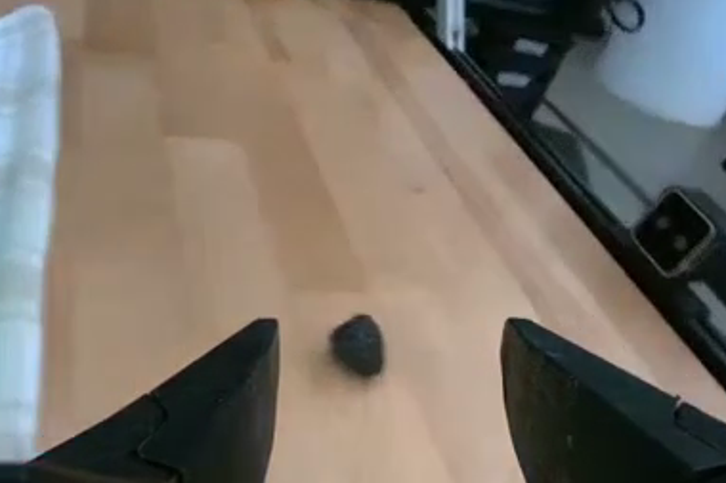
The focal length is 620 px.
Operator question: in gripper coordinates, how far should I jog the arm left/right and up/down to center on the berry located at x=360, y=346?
right 0.5 centimeters, then down 8.0 centimeters
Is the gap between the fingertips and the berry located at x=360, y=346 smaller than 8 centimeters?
no
